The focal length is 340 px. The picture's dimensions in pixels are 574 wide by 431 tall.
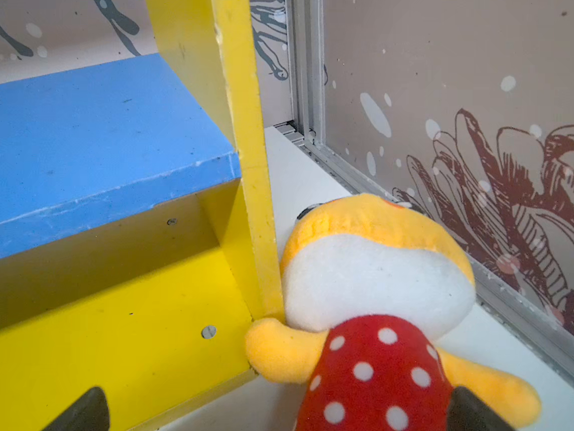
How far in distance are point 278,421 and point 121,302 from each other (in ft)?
0.46

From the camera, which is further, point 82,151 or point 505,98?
point 505,98

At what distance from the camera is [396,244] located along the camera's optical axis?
176mm

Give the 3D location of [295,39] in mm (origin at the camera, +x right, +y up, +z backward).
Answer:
(12, 228, -465)

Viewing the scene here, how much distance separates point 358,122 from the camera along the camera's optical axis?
17.33 inches

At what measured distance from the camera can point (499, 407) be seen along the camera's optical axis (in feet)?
0.49

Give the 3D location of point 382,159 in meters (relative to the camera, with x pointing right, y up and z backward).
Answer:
(0.118, 0.065, -0.421)

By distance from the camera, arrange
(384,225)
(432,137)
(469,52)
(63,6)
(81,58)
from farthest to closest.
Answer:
(81,58) > (63,6) > (432,137) > (469,52) > (384,225)

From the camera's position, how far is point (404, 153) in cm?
37.9

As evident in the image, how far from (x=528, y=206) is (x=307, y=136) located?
1.067 feet

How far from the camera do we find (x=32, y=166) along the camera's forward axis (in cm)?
13.6

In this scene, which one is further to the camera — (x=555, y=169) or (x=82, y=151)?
(x=555, y=169)

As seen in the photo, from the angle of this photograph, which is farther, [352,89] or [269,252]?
[352,89]

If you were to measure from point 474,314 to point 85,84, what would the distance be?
0.30 metres

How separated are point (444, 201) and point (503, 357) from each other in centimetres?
16.7

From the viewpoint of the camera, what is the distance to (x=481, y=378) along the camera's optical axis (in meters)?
0.16

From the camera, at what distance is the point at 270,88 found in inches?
19.82

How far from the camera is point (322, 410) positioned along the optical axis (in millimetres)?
142

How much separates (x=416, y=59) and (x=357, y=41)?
95mm

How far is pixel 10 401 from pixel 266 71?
1.437 feet

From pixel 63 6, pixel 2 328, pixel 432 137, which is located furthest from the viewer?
pixel 63 6

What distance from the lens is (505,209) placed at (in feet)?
0.94

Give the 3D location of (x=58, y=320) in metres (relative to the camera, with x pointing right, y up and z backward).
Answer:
(-0.166, -0.071, -0.243)
